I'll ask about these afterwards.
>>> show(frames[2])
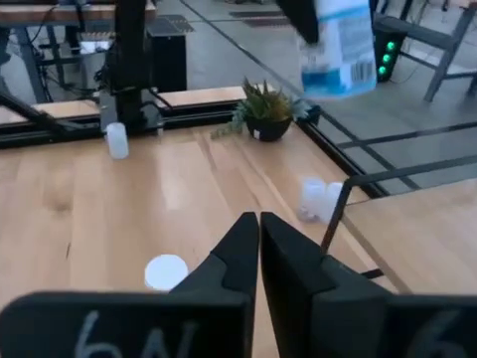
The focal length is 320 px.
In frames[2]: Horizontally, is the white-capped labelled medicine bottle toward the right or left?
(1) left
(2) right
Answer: 2
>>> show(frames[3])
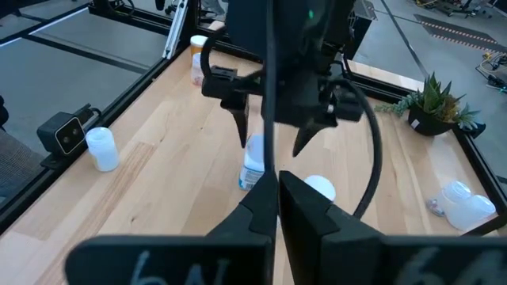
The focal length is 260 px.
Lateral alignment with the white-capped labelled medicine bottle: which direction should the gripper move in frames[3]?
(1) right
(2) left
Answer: 2
